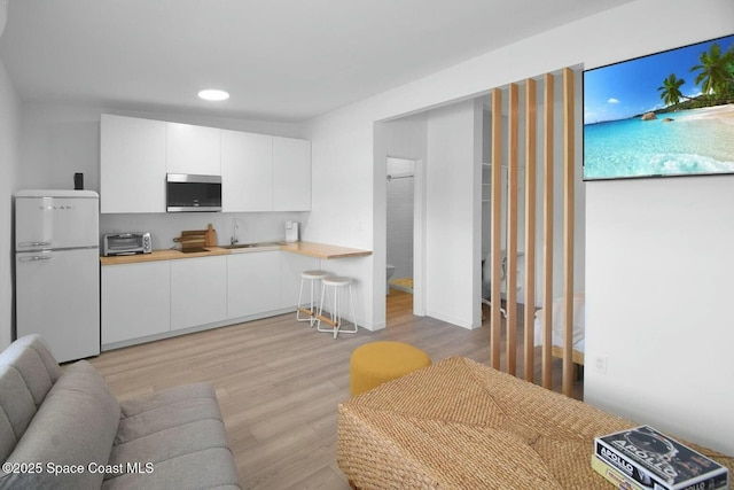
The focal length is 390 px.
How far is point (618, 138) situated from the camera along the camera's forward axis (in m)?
2.29

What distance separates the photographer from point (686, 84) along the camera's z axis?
80.1 inches

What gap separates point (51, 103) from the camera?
13.4ft

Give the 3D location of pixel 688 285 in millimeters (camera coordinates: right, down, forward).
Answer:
(1717, 214, 2094)

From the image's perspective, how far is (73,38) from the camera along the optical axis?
2.62 m

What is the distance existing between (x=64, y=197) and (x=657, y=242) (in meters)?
4.55

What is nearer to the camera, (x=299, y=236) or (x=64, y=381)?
(x=64, y=381)

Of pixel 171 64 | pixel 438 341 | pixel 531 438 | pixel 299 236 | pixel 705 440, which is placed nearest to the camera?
pixel 531 438

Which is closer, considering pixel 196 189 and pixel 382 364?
pixel 382 364

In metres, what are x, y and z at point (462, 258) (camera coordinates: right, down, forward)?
(1.13, 0.16, 4.62)

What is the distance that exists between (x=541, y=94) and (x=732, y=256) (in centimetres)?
321

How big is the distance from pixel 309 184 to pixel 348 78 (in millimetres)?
2028

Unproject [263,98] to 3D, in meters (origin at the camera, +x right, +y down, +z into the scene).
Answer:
(-1.10, -1.56, 4.16)

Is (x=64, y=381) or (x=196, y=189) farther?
(x=196, y=189)

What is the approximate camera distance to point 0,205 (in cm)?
293

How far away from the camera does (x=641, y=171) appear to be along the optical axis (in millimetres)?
2201

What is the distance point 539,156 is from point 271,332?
4.23 meters

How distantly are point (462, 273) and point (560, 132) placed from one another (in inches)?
90.4

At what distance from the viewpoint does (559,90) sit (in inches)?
177

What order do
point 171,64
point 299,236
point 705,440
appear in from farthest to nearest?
1. point 299,236
2. point 171,64
3. point 705,440

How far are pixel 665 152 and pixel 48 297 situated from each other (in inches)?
186

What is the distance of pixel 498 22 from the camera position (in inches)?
98.7

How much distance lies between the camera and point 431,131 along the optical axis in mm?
4930
